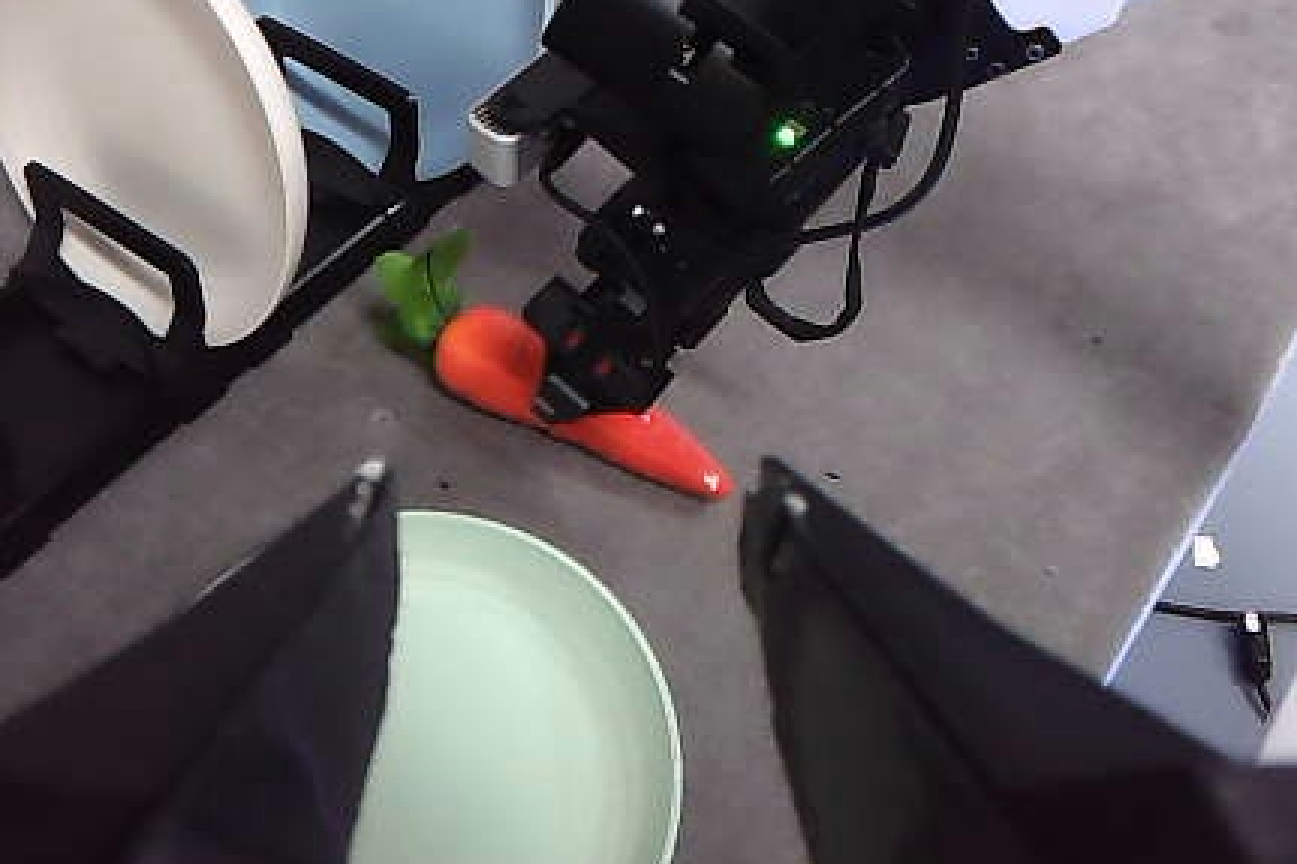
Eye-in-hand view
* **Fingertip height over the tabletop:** 38.0 cm
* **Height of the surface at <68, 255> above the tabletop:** 2.3 cm
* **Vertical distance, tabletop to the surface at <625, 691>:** 1.7 cm
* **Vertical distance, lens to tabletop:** 49.3 cm
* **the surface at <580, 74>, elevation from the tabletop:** 19.5 cm
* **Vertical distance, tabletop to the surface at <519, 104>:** 18.0 cm
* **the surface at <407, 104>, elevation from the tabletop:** 7.3 cm
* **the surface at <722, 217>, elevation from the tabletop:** 15.3 cm
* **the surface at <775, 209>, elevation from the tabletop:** 16.6 cm
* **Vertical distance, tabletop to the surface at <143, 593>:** 0.0 cm
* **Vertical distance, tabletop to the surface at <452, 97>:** 6.1 cm
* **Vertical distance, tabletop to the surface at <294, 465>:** 0.0 cm
